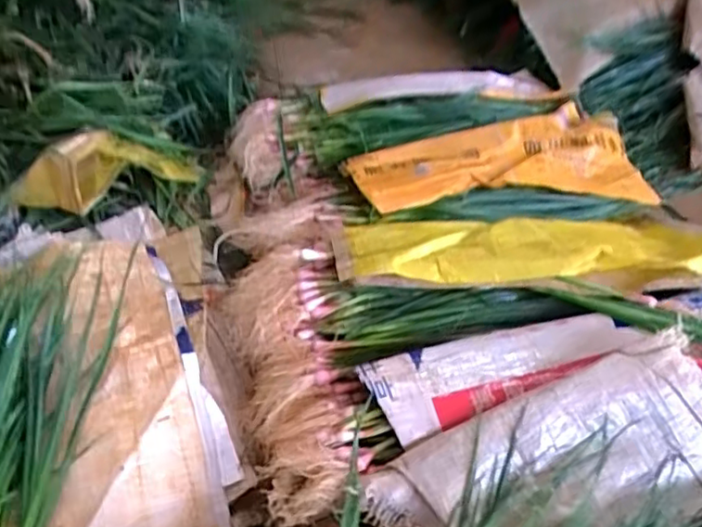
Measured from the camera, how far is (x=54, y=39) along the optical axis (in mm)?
1365

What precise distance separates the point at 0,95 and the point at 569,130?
116.4 cm

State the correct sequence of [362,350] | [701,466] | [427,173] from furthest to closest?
1. [427,173]
2. [362,350]
3. [701,466]

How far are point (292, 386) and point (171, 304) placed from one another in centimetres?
28.3

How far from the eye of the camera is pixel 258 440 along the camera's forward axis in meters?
0.75

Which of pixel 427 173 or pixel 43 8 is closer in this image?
pixel 427 173

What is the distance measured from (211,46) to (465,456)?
1.31m

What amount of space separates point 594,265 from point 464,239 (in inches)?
6.40

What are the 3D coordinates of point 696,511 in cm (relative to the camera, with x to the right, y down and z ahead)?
(30.3, 21.7, 56.0)

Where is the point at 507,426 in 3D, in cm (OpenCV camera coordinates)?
(14.6, 15.2, 59.6)

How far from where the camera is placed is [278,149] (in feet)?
3.92

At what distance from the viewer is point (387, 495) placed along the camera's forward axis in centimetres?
57.2

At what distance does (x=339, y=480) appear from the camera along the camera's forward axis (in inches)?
23.21

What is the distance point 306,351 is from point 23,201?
2.328 ft

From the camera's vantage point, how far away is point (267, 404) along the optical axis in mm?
725

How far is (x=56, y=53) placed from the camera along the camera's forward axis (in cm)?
141.0

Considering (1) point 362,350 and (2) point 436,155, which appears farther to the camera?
(2) point 436,155

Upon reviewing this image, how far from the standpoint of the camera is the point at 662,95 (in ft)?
4.21

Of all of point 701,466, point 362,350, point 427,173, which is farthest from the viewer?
point 427,173

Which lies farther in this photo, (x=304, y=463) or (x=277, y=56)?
(x=277, y=56)

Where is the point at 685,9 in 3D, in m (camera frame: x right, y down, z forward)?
(0.679, -0.514, 1.297)

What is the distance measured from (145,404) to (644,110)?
1080mm

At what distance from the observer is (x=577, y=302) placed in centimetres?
75.0
